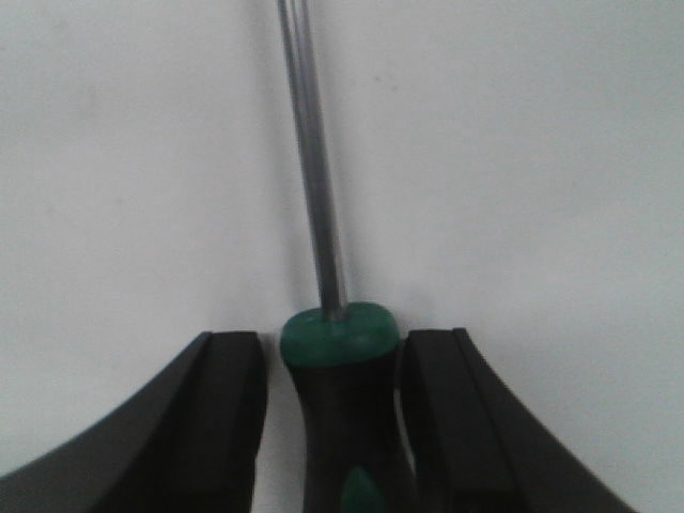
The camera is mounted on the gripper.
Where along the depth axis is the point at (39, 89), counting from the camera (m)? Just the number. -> 0.120
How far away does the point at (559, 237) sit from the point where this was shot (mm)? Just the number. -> 129
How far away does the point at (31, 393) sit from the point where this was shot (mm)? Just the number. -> 132
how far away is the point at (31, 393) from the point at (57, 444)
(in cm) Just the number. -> 1.4
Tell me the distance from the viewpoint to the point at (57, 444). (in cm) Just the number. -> 13.1
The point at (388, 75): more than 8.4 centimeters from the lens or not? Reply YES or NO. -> YES.
